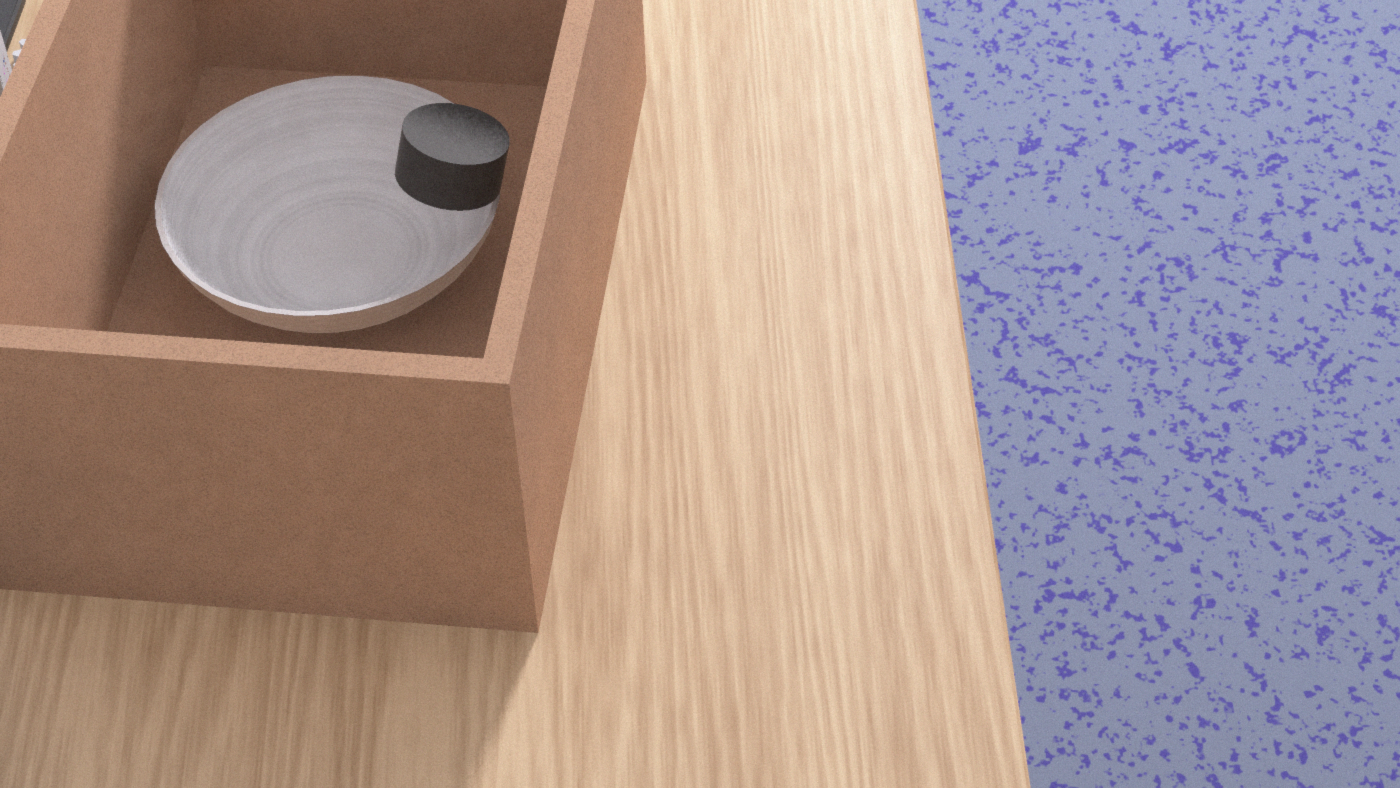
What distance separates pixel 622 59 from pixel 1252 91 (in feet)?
4.146

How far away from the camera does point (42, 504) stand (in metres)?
1.126

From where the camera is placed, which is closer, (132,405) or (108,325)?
(132,405)

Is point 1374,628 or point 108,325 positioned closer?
point 108,325

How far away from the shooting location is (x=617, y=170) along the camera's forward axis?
1.312 m

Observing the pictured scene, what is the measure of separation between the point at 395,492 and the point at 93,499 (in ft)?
0.459

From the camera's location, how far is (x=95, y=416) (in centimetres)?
107.6

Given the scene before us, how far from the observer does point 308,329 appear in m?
1.236

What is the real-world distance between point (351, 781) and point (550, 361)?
0.204 metres

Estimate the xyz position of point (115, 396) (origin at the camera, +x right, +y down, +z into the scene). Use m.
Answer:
(-0.245, 0.001, 1.064)

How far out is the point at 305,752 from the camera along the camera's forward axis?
1.115 m

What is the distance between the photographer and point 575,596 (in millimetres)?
1169

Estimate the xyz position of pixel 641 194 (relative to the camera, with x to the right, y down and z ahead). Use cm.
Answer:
(-3.1, -10.6, 134.6)

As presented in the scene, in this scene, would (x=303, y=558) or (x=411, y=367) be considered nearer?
(x=411, y=367)

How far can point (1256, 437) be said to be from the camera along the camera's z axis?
2134mm

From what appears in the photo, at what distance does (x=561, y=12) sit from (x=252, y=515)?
376 millimetres

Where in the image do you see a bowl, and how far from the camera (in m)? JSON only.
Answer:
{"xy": [311, 209], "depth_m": 1.333}

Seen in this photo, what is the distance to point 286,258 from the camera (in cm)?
131.0
